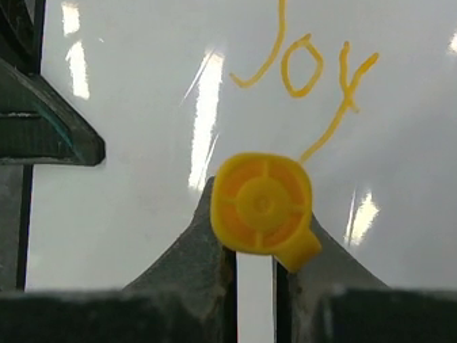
- How wide does the hand have to open to take the yellow cap?
- About 15 mm across.
- How much distance separates the camera from the yellow cap?
- Depth: 80 mm.
